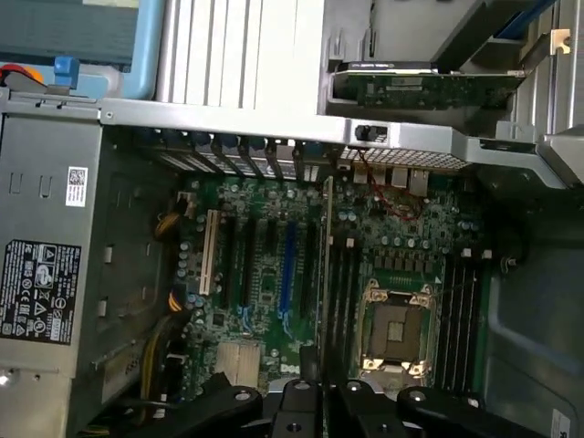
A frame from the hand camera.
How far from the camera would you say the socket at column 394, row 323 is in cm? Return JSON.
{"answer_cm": 36.7}
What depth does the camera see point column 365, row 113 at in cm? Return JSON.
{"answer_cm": 38.2}
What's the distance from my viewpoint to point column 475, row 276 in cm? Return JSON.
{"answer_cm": 36.4}
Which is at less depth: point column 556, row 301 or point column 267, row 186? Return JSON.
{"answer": "point column 556, row 301"}
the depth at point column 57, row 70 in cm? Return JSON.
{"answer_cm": 23.8}
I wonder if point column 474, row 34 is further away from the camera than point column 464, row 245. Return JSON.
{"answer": false}
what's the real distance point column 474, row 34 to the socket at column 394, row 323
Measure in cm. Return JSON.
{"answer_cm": 27.7}
